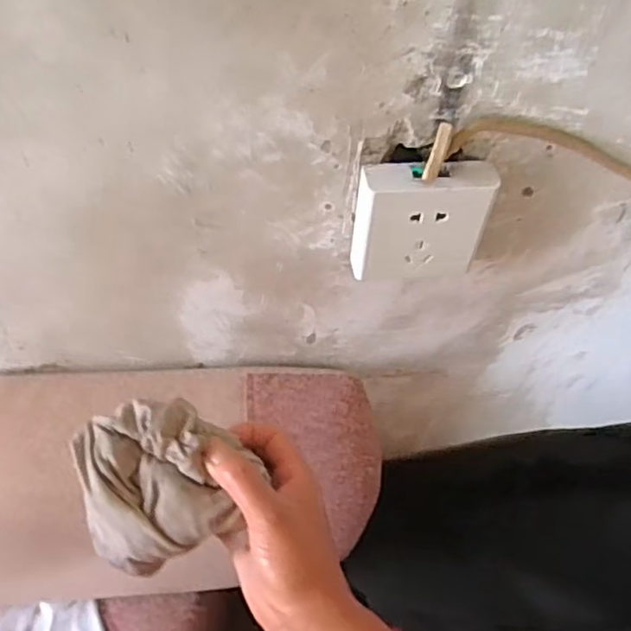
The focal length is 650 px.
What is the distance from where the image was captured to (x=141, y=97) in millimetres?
364

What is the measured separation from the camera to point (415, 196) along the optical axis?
0.416 metres

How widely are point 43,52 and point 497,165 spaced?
0.925 feet

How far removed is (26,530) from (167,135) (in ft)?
1.182

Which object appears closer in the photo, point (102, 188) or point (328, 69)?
point (328, 69)

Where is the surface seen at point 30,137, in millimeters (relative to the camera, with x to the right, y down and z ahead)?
(-166, -104, 378)

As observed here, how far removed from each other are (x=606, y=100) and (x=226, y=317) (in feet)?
1.046

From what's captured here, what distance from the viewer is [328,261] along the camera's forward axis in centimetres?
49.3

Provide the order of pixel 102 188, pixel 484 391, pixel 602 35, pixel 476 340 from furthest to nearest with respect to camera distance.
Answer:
pixel 484 391 > pixel 476 340 > pixel 102 188 > pixel 602 35

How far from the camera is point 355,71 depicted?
36.5cm

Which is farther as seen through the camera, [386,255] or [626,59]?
[386,255]

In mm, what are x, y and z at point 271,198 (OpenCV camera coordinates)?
(-29, -79, 435)

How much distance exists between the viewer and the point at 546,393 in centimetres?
71.4

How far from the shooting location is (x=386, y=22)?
0.345 m

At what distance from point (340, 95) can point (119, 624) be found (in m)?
0.587

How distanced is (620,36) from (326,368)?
349mm

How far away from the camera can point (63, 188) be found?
415mm

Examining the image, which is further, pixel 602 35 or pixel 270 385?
pixel 270 385

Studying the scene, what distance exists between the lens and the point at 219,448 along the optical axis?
38.8 cm

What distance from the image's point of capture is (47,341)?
0.539 metres

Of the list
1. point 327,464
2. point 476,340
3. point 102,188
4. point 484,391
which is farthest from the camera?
point 484,391

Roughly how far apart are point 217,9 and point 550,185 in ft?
0.840

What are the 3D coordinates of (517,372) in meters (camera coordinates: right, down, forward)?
(0.209, 0.059, 0.672)
